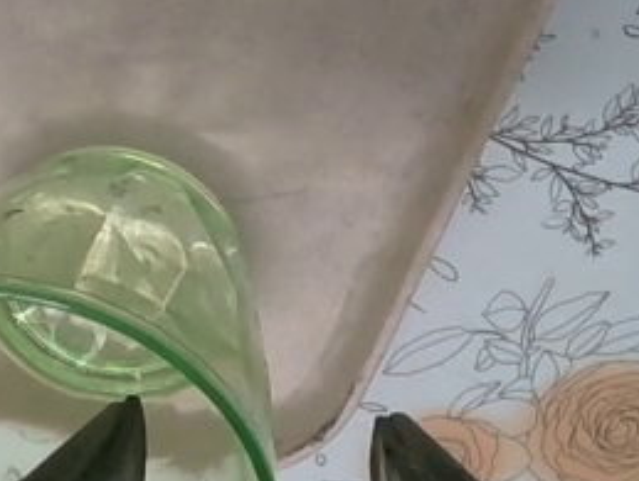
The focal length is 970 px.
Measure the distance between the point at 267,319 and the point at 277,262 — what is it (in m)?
0.014

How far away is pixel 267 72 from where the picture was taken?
0.185m

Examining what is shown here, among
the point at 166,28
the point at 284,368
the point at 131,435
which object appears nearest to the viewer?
the point at 131,435

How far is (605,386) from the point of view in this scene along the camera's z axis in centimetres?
21.7

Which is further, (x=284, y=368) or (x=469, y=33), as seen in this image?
(x=284, y=368)

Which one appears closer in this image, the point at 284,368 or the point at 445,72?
the point at 445,72

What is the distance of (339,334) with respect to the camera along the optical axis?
0.682 ft

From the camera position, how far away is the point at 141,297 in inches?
5.37

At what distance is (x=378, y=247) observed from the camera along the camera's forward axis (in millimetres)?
200

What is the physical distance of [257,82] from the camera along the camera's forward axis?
185 mm

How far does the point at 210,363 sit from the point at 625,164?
0.342ft

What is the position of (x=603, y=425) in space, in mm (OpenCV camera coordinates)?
(64, 42, 222)

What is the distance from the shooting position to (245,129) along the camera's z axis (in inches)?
7.45

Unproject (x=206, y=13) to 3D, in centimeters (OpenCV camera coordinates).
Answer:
(-2.1, -4.1, 18.0)

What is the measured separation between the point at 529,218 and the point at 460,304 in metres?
0.023

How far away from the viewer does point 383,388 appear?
0.217 meters

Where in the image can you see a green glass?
(40, 432)
